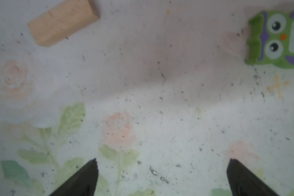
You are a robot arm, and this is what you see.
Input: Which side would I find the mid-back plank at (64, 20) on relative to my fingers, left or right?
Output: Left.
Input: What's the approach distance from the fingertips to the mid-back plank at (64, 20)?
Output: Roughly 0.102 m.
